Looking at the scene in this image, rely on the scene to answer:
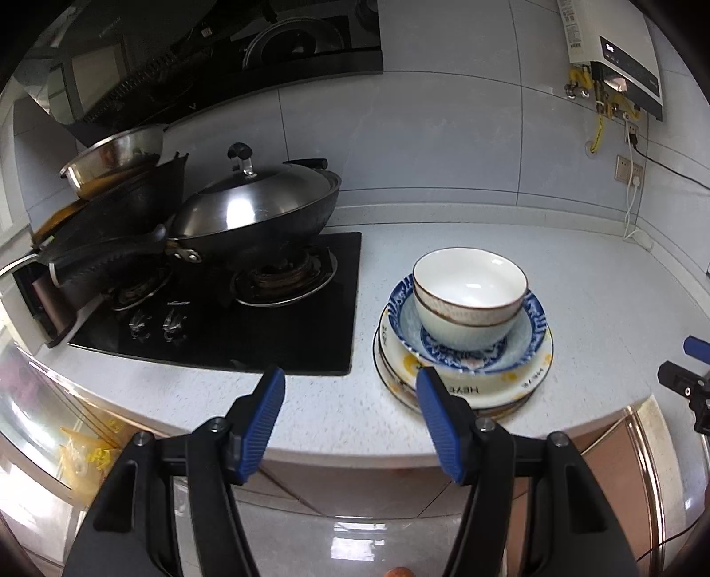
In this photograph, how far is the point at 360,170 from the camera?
626mm

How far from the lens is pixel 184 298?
19.40 inches

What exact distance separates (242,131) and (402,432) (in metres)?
0.73

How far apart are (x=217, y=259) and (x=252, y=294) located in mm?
122

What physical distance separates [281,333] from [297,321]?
1.28 inches

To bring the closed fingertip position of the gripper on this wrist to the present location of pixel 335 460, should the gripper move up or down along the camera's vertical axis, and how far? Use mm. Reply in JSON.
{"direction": "down", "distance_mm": 135}

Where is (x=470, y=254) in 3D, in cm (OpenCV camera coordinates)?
(13.4, -5.0, 28.5)

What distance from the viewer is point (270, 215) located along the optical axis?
1.097 ft

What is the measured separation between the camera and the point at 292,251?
41.0 centimetres

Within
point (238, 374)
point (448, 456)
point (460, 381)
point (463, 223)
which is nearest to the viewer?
point (448, 456)

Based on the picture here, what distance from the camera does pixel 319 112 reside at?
1.763ft

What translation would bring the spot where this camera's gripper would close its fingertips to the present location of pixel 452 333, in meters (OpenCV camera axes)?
(0.091, -0.004, 0.103)

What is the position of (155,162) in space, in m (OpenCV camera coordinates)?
(-0.424, -0.295, 0.417)

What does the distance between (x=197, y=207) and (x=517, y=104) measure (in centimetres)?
75.6

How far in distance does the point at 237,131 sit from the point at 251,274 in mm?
411

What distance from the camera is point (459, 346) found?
0.24 metres

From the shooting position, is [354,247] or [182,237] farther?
[354,247]

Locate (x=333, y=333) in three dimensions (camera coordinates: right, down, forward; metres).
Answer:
(-0.026, 0.047, 0.375)

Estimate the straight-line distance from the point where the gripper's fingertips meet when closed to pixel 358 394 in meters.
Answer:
0.18

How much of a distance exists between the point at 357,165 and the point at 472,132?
30.8 cm

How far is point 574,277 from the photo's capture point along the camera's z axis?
1.418ft

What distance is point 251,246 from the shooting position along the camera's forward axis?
34.4 cm

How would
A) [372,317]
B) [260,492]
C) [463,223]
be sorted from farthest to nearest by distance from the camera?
[463,223], [260,492], [372,317]

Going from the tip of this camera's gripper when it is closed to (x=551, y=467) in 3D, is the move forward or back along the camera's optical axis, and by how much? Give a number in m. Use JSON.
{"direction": "back", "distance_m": 0.078}

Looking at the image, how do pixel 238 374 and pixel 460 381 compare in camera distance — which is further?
pixel 238 374

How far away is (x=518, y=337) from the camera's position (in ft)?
0.82

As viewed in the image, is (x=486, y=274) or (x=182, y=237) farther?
(x=182, y=237)
